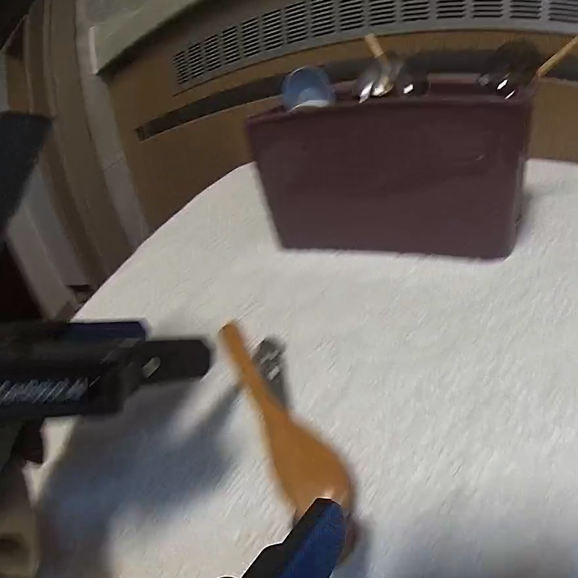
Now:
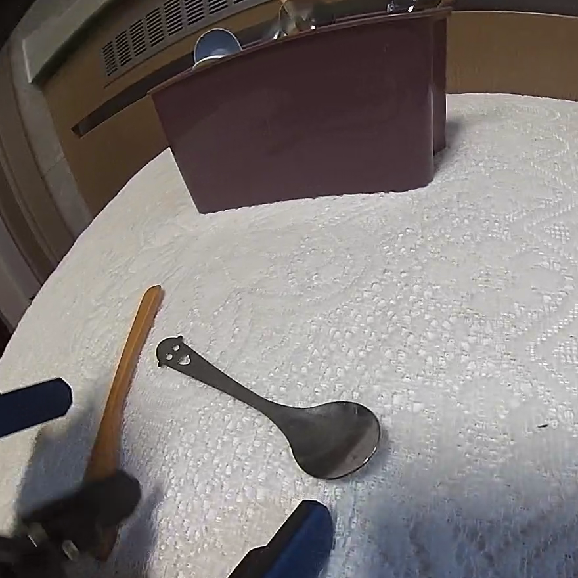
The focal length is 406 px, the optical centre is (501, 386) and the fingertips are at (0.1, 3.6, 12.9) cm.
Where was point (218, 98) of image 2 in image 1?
[313, 145]
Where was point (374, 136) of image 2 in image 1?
[466, 207]
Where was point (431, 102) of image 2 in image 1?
[516, 182]
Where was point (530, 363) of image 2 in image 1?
out of view
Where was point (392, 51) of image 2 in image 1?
[491, 132]
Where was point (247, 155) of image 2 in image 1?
[340, 203]
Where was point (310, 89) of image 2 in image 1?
[409, 153]
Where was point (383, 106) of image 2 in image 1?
[471, 179]
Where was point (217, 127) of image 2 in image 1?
[309, 171]
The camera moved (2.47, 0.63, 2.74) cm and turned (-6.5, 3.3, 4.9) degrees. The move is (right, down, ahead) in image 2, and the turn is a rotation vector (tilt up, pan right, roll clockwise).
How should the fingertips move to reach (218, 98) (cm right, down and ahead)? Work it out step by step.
Match in image 1: (313, 145)
Lens distortion: too large to triangulate
Estimated depth ≈ 13.8 cm
Right of the camera ≈ -15.6 cm
Down from the camera ≈ -15.9 cm
Offset = (right, down, depth) − fingertips = (-15.6, -15.9, 13.8) − (0.1, 3.6, 12.9) = (-15.7, -19.5, 0.9) cm
Is that point where the fingertips would close? no
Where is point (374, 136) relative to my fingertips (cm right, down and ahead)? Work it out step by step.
Match in image 1: (466, 207)
Lens distortion: too large to triangulate
Estimated depth ≈ 17.6 cm
Right of the camera ≈ -6.7 cm
Down from the camera ≈ -13.2 cm
Offset = (right, down, depth) − fingertips = (-6.7, -13.2, 17.6) − (0.1, 3.6, 12.9) = (-6.8, -16.8, 4.7) cm
Is that point where the fingertips would close? no
